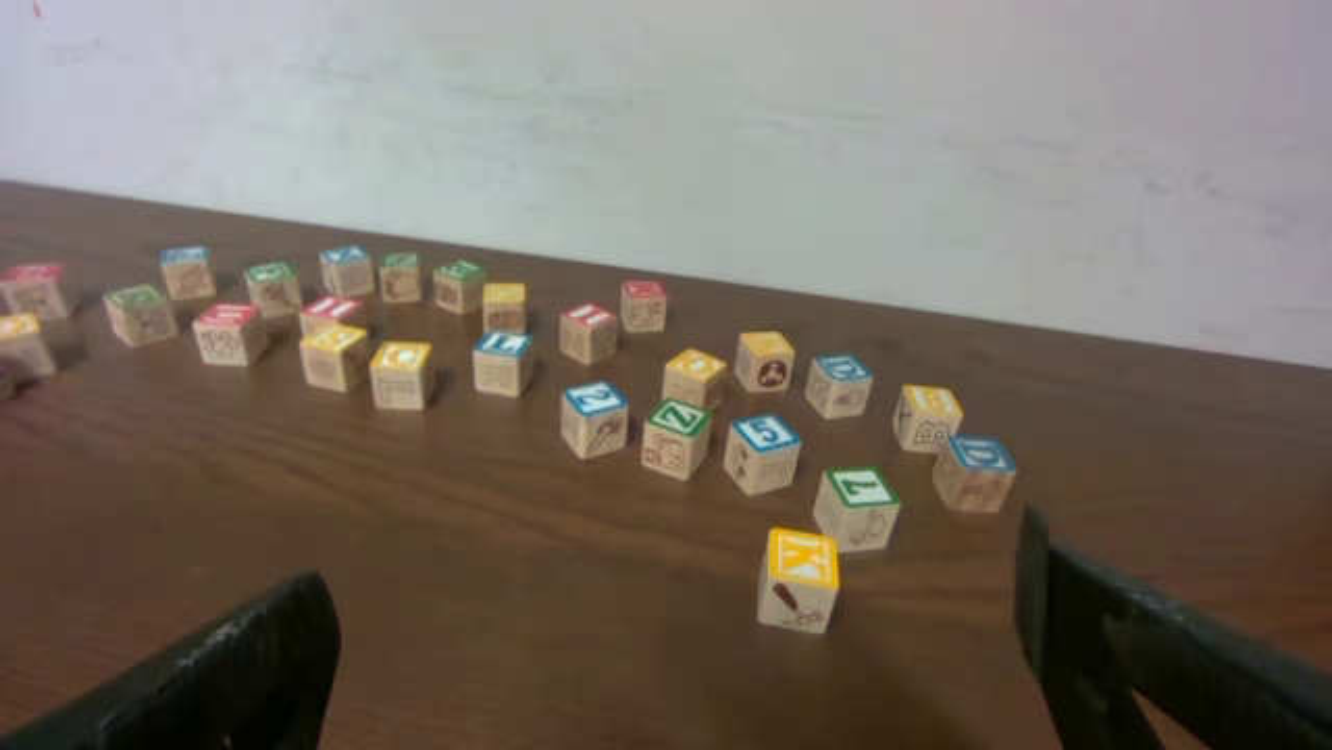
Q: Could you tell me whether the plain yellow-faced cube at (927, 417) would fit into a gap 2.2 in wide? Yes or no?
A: yes
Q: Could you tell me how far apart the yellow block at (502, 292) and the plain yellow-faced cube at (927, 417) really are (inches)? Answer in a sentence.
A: The segment joining the yellow block at (502, 292) and the plain yellow-faced cube at (927, 417) has a length of 11.9 in.
